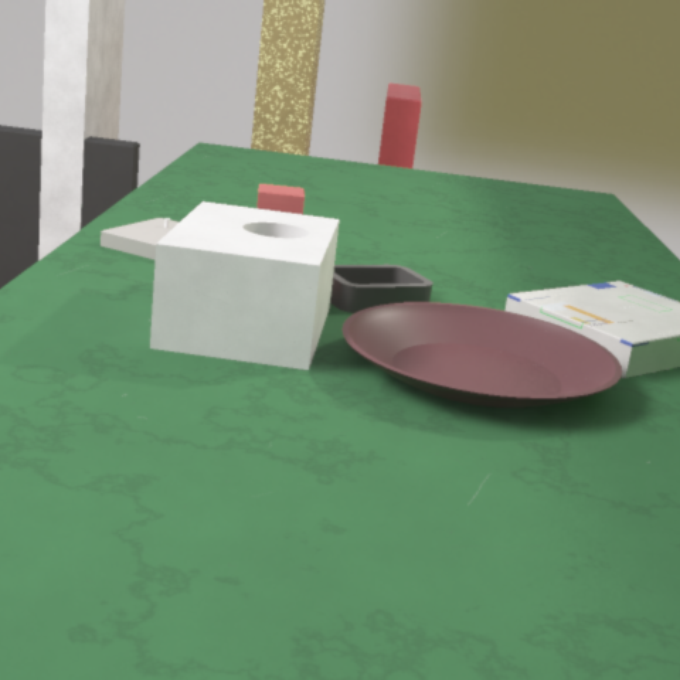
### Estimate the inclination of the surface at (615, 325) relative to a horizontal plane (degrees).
0°.

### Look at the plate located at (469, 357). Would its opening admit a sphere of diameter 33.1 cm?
No.

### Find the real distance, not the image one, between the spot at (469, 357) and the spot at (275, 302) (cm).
14.5 cm.

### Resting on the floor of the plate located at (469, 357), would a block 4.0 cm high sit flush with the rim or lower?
No.

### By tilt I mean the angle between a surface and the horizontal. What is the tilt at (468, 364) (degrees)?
0°.

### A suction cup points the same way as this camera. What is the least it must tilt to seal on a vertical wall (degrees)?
18°.

